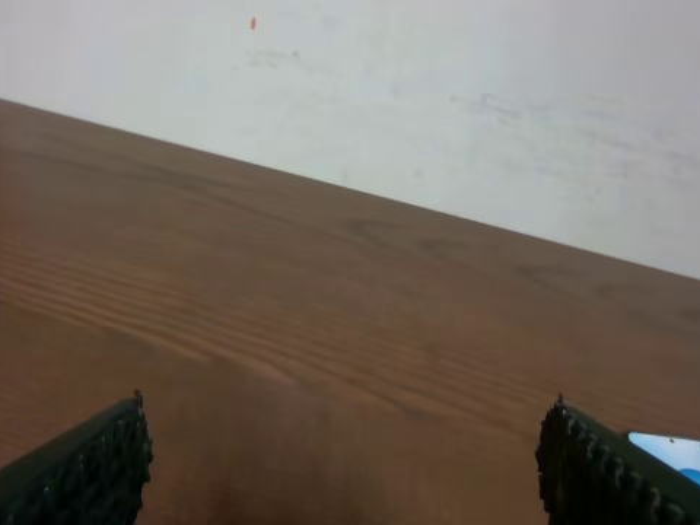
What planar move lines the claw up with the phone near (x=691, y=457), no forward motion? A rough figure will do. The offset is 9 inches to the right and 8 inches down.
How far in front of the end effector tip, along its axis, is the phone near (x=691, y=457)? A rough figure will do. About 7 inches.
